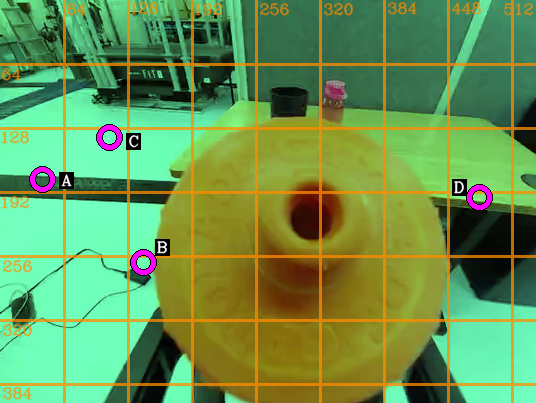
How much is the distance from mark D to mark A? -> 2.68 metres.
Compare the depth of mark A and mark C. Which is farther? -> Mark C.
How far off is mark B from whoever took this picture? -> 1.24 metres.
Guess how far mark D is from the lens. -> 0.47 metres.
